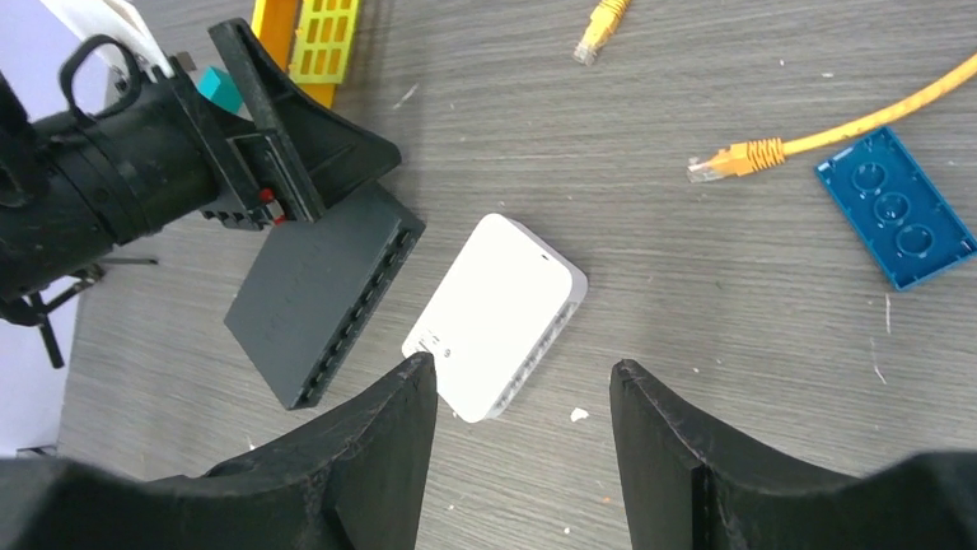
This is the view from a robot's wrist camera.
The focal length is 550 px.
Q: Depth estimate for the white box seen at (510, 290), please.
[A] 0.297 m
[B] 0.590 m
[C] 0.418 m
[D] 0.211 m
A: A
Q: Could you tell me how far to the left or right the white box seen at (510, 290) is from the fingers?
A: left 0.008 m
